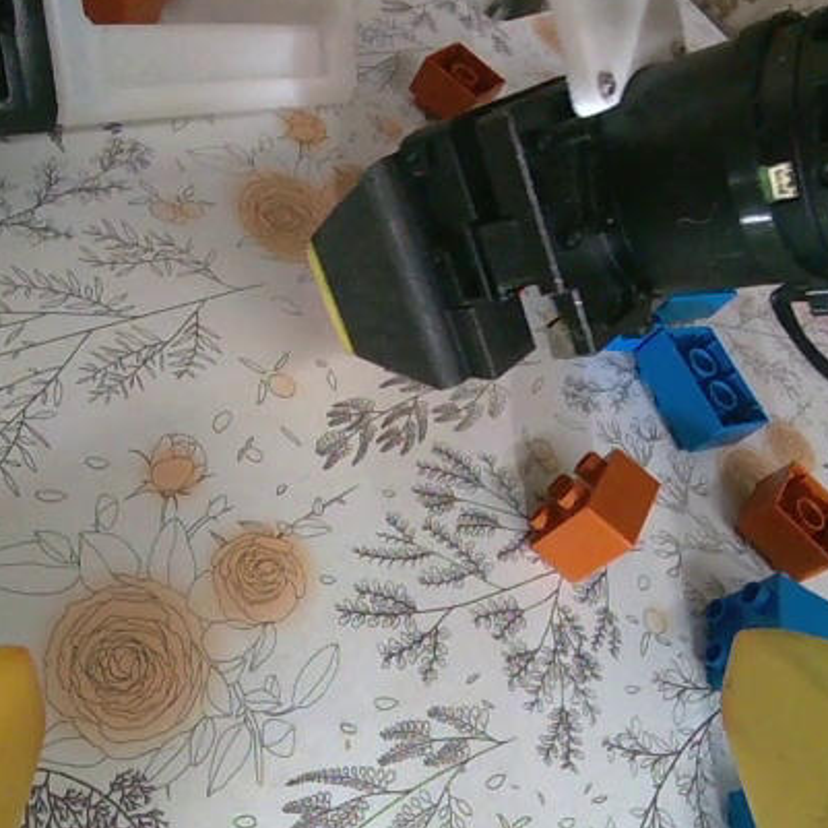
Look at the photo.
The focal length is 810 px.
Gust hitting the floral table cover @ [32, 389] on its centre-facing side: would it move right or left in the photo?

Left.

Which side of the blue brick @ [711, 409] do I put my fingers on to slide it farther from the gripper, left or right, in the camera view?

Left.

